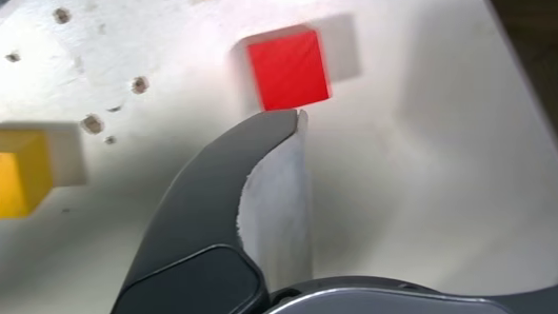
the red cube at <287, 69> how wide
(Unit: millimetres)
About 40 mm, judging by the image.
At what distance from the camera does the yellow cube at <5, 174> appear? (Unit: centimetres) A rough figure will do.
About 22 cm from the camera.
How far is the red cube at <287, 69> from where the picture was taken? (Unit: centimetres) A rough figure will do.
Close to 23 cm.
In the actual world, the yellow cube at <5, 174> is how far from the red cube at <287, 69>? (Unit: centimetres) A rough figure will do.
Estimated: 16 cm.
